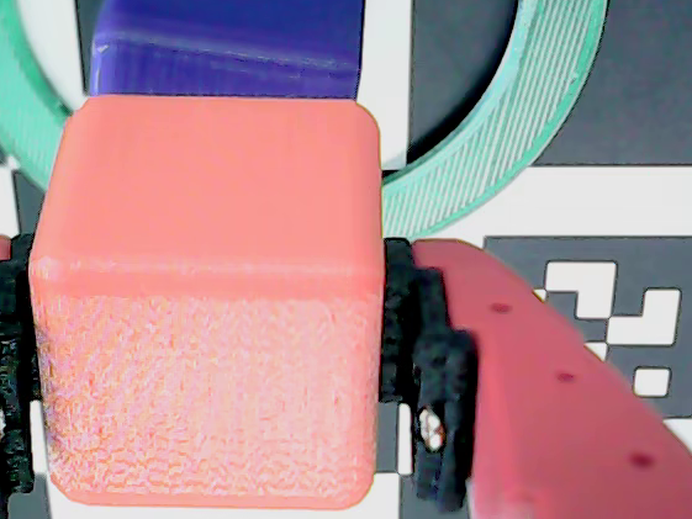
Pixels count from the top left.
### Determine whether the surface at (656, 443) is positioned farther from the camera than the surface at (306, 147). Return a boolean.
false

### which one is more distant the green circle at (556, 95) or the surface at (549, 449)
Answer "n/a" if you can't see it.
green circle at (556, 95)

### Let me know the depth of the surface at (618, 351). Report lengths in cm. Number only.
25.0

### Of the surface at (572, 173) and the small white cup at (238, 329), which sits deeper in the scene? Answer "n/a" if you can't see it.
n/a

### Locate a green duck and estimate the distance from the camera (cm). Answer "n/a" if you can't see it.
n/a

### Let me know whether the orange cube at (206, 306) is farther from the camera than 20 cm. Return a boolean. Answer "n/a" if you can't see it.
false

